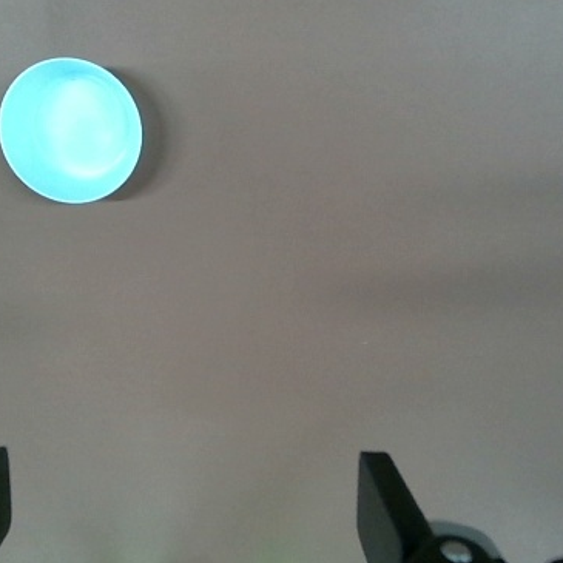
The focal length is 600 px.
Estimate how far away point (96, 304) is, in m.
0.588
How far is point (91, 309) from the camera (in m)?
0.589
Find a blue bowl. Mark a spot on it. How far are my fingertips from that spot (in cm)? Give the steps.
Where the fingertips would meet: pixel (189, 465), depth ≈ 16.4 cm
Blue bowl: pixel (68, 117), depth ≈ 53.2 cm
Forward = object depth - fingertip depth = 53.2 - 16.4 = 36.8 cm
Right of the fingertips ≈ -13.2 cm
Down from the fingertips ≈ -17.5 cm
Total distance = √(forward² + right² + down²) = √(36.8² + (-13.2)² + (-17.5)²) = 42.8 cm
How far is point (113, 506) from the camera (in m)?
0.659
